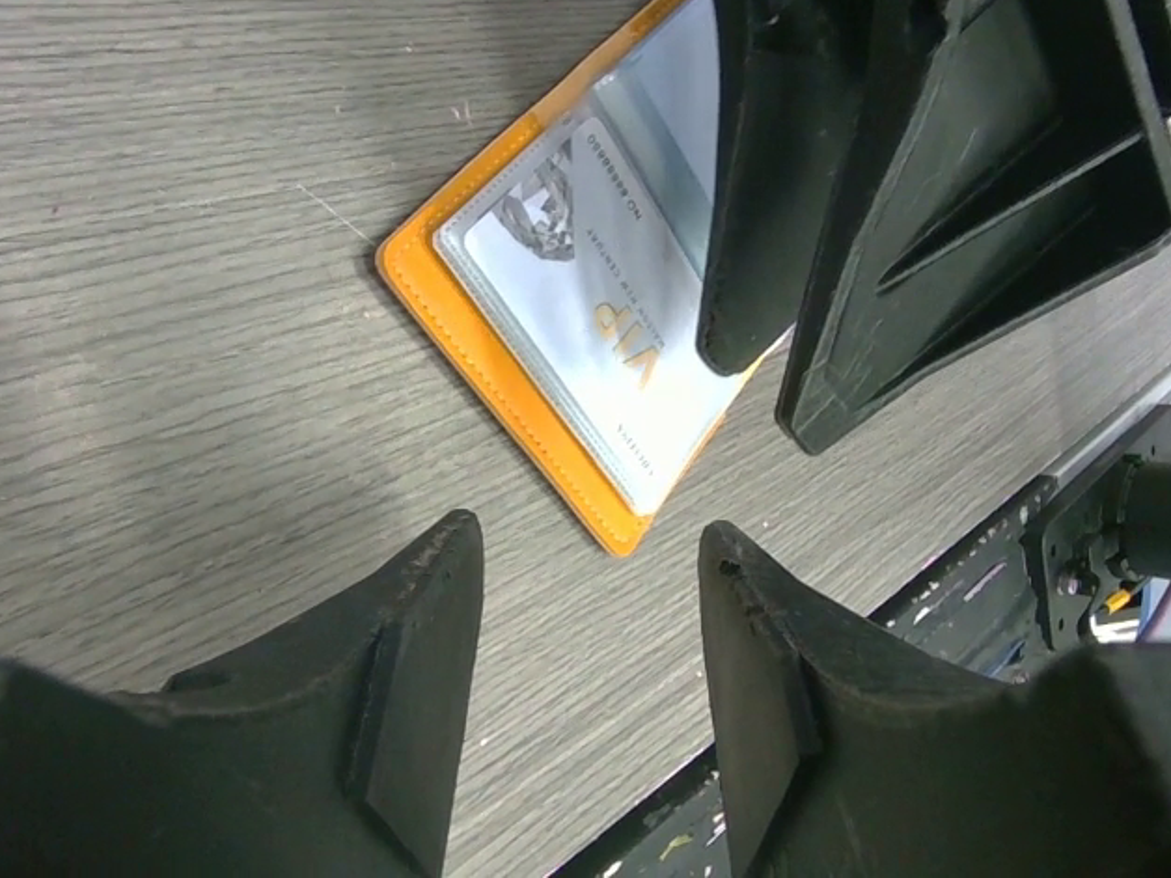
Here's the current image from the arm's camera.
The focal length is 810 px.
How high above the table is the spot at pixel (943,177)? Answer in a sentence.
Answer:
Its height is 9.4 centimetres.
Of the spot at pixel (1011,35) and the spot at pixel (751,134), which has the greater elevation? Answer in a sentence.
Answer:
It's the spot at pixel (1011,35).
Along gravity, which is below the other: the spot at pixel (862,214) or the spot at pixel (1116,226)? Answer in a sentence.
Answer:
It's the spot at pixel (862,214).
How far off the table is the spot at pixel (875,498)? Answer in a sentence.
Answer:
Its height is 0.0 centimetres.
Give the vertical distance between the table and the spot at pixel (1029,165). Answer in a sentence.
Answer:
Its height is 10.3 centimetres.
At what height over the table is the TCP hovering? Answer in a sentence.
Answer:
The drop is 5.4 centimetres.
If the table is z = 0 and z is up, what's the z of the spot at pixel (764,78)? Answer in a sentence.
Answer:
Its height is 5.6 centimetres.
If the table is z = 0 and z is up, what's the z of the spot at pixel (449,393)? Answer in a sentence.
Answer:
It's 0.0 centimetres up.
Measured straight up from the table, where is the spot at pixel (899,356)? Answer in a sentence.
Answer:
Its height is 8.1 centimetres.
